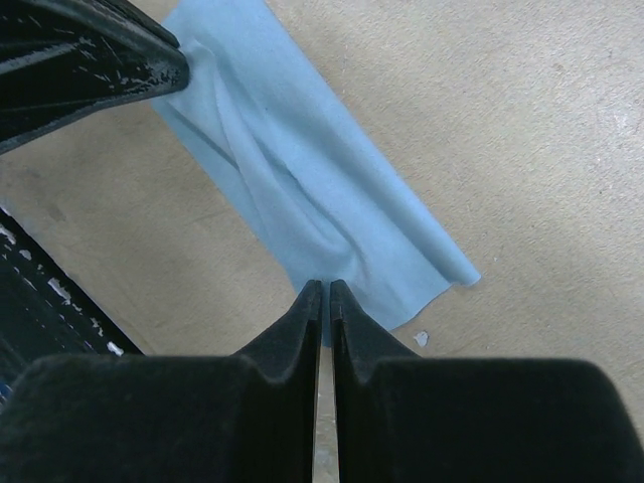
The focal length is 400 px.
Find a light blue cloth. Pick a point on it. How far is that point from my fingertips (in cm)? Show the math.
Where the fingertips would meet: pixel (325, 288), depth ≈ 15.0 cm
Light blue cloth: pixel (260, 120), depth ≈ 14.4 cm
Ahead = object depth - fingertip depth = 14.4 - 15.0 = -0.6 cm
Right of the fingertips ≈ -2.4 cm
Down from the fingertips ≈ -6.2 cm
Distance = sqrt(ahead^2 + right^2 + down^2) = sqrt((-0.6)^2 + (-2.4)^2 + (-6.2)^2) = 6.7 cm
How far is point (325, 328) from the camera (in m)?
0.152
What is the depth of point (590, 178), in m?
0.131
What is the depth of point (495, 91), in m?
0.132
